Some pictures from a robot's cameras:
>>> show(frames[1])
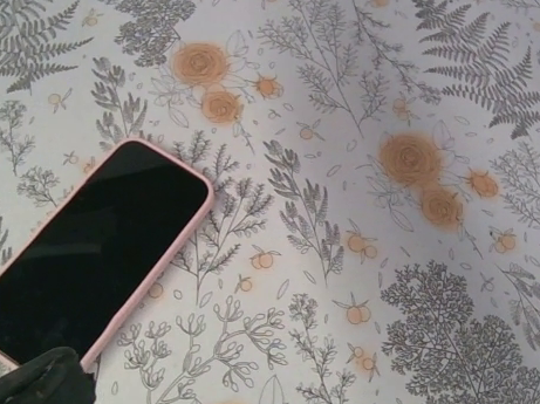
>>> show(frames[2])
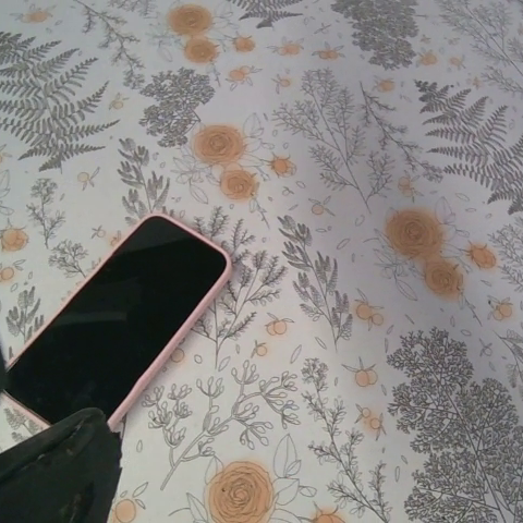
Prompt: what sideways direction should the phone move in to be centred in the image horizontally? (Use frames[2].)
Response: Right.

